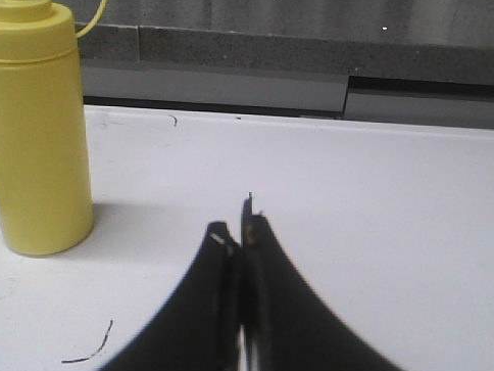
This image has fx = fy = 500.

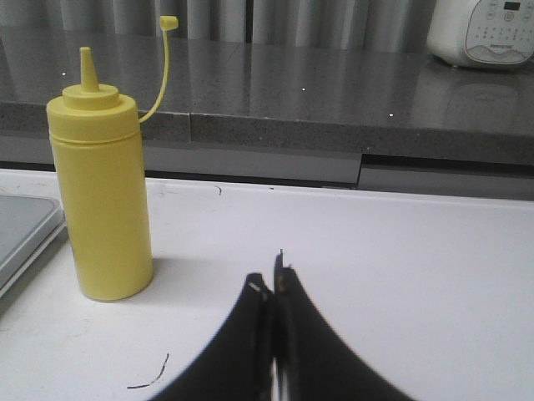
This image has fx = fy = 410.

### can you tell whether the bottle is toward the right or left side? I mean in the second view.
Left

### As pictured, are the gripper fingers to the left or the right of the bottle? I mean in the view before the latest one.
Right

